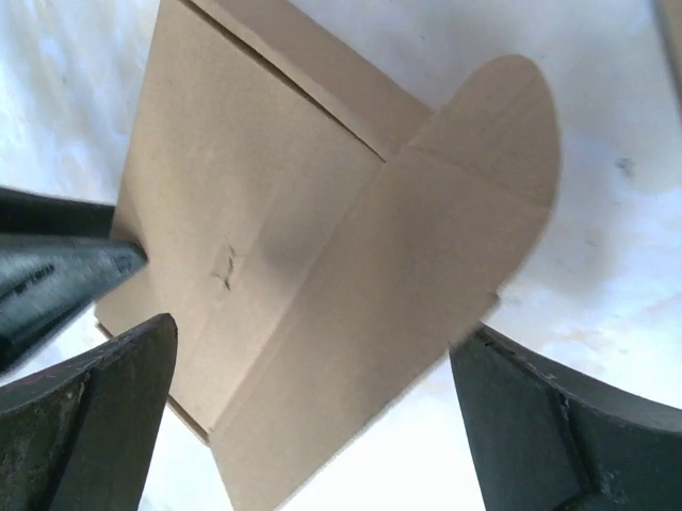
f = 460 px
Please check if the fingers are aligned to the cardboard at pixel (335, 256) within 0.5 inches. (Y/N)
N
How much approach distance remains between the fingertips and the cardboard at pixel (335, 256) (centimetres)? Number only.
0.9
